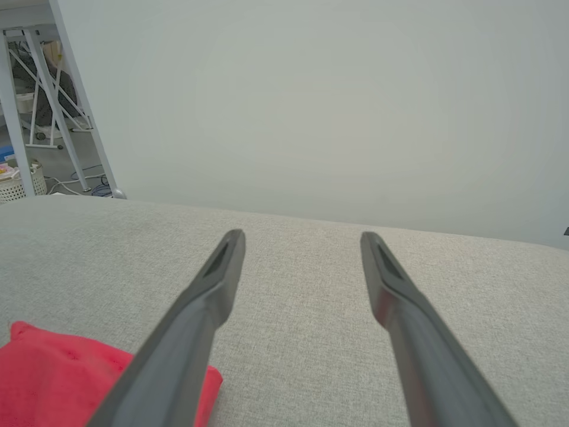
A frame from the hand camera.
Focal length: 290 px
Prompt: distance camera pixel column 158, row 128
Use mm. Number only.
Response: 733

Prompt: Which is farther from the spot the photo was taken from, pixel column 52, row 128 or pixel column 304, row 277?
Response: pixel column 52, row 128

Prompt: Is pixel column 464, row 126 in front of pixel column 188, row 78, as seen from the camera? Reply YES or NO.
Response: YES

Prompt: Is pixel column 62, row 155 more in the foreground than pixel column 443, row 388? Reply YES or NO.
Response: NO

Prompt: How far is pixel column 304, row 277 away from pixel column 188, row 78, in mm? Number only.
Response: 534

Prompt: Next, the distance between pixel column 52, row 128 and pixel column 443, row 388. Use mm. Number only.
Response: 2755

